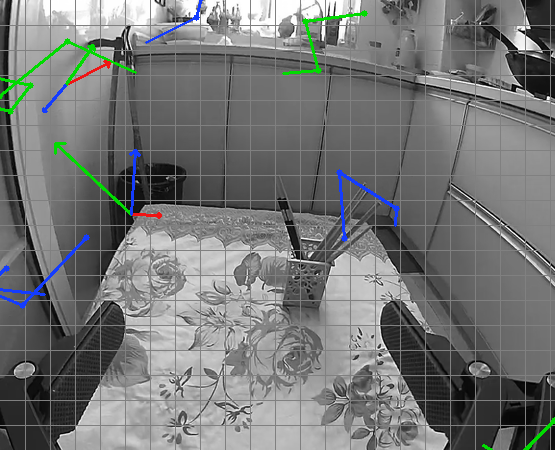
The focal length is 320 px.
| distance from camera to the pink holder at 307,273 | 0.52 metres |
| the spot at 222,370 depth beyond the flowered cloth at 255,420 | 0.06 metres |
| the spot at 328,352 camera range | 0.46 metres |
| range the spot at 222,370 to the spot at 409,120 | 1.30 metres |
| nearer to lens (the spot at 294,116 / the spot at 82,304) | The spot at 82,304 |
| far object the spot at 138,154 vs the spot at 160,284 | The spot at 138,154 |
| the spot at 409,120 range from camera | 1.29 metres |
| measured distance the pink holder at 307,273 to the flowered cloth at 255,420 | 0.25 metres |
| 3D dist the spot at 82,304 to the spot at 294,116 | 1.05 metres |
